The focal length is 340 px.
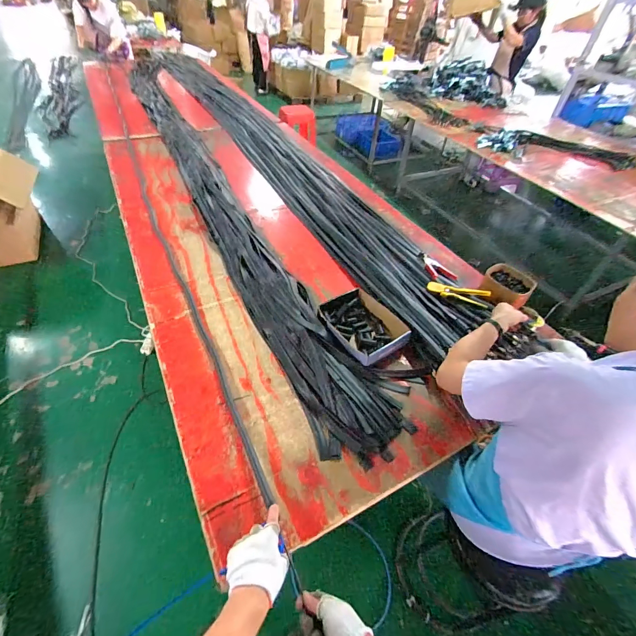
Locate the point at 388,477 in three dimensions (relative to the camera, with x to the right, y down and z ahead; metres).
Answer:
(0.166, 0.377, 0.801)

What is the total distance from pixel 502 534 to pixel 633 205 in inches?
92.42

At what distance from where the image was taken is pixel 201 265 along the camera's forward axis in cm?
130.6

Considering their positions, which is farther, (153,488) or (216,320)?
(153,488)

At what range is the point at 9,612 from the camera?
3.702 ft

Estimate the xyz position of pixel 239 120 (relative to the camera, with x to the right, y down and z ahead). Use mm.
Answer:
(-555, -1403, 2393)

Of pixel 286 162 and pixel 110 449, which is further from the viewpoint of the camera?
pixel 286 162

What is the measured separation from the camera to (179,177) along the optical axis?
1738mm

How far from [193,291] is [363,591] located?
50.62 inches

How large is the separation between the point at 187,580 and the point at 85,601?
0.322 meters

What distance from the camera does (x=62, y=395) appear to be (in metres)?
1.705

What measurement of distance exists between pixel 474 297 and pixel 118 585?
1.595 m

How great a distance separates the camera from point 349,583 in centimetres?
130.4

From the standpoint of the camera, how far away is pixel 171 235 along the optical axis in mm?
1438

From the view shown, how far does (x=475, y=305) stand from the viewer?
3.683 ft

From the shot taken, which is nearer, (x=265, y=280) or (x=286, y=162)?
(x=265, y=280)

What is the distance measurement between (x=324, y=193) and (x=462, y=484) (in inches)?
53.50

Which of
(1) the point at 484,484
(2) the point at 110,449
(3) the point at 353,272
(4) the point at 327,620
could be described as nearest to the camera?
(4) the point at 327,620

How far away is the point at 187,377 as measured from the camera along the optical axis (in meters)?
0.953

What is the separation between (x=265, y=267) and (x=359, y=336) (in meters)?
0.447

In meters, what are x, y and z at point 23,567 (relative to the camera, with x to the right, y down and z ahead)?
(-1.052, 0.893, 1.208)

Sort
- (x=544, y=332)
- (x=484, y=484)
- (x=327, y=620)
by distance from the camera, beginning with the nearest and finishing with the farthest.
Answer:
1. (x=327, y=620)
2. (x=484, y=484)
3. (x=544, y=332)

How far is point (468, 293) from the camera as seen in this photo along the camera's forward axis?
1192mm
